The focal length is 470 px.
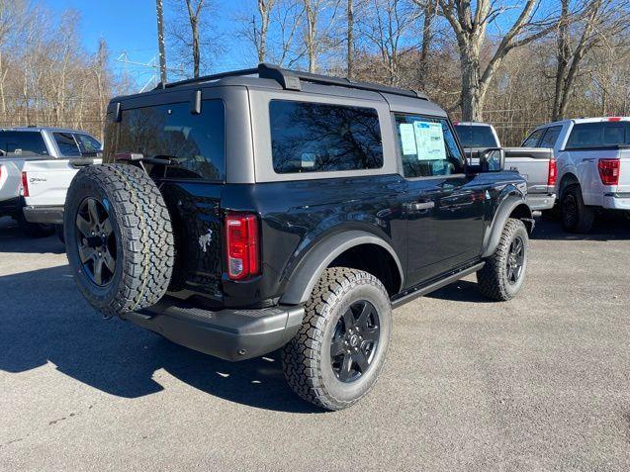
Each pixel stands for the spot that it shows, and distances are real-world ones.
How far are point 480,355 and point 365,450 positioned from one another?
157 centimetres

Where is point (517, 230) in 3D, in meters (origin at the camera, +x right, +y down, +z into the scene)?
(2.10, -0.06, 4.91)

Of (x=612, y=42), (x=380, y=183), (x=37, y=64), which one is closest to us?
(x=380, y=183)

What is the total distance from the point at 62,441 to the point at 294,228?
1.83 m

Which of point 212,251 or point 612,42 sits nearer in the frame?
point 212,251

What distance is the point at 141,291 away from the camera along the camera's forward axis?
2592 millimetres

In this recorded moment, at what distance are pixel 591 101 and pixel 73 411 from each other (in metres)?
24.5

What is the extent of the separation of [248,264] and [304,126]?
3.19 ft

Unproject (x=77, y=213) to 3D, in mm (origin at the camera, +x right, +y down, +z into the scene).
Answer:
(-1497, -144, 2991)

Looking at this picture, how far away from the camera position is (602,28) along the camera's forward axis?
1424 centimetres

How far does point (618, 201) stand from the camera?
7220 mm

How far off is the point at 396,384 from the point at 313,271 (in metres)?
1.20

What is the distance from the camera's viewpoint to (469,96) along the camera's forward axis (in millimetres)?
14509

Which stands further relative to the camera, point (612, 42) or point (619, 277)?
point (612, 42)

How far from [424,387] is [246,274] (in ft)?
5.21

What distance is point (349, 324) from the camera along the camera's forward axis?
3.07 meters

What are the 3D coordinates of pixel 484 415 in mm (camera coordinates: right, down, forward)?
(1045, 1106, 2932)

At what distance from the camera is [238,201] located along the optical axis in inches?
98.6

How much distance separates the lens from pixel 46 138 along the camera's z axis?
28.0 feet

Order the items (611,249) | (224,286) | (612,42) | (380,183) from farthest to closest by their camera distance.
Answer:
(612,42) → (611,249) → (380,183) → (224,286)

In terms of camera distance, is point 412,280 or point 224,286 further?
point 412,280

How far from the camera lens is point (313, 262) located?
108 inches

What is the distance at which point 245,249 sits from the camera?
2.51 meters
